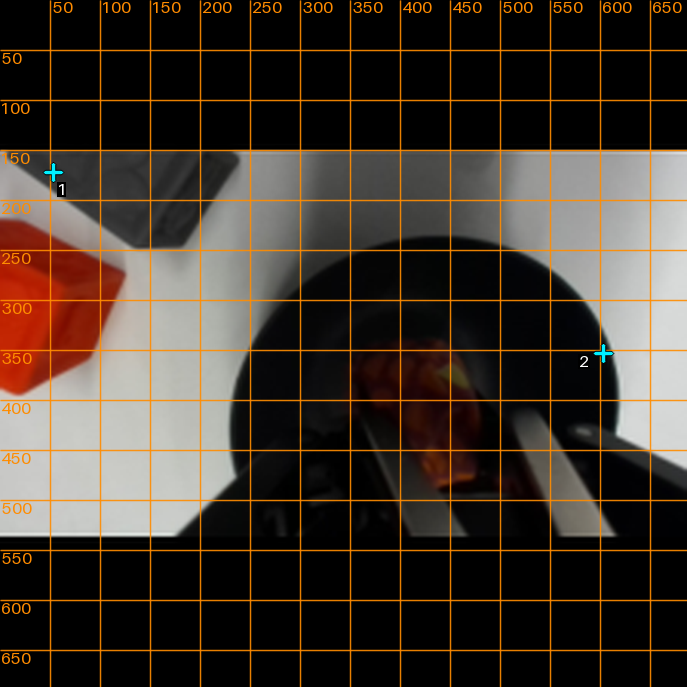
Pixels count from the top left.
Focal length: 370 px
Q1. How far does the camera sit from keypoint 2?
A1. about 167 mm

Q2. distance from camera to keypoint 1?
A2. about 136 mm

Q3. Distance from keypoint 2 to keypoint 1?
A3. about 235 mm

